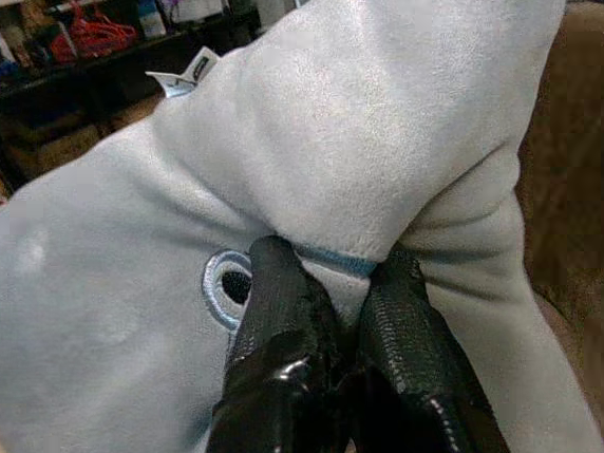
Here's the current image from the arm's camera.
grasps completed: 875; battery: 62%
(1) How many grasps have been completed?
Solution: 875 grasps
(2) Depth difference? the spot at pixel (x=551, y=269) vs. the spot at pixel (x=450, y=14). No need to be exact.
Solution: Around 21 in, I think.
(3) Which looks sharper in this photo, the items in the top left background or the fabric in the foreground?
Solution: The fabric in the foreground looks sharper.
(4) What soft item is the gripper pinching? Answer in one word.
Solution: Pillow
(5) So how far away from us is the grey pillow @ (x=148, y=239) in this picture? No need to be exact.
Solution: The depth is 5 in.
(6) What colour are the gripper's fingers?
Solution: The gripper's fingers are black.
